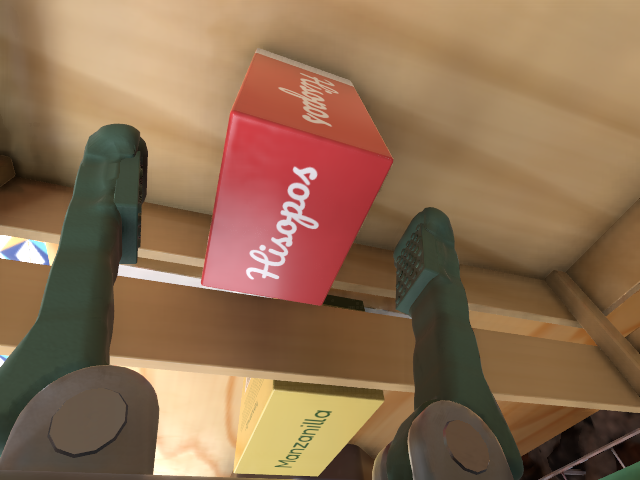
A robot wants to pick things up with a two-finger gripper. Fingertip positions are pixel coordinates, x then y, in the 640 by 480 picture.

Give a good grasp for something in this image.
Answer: [[175, 141], [388, 199]]

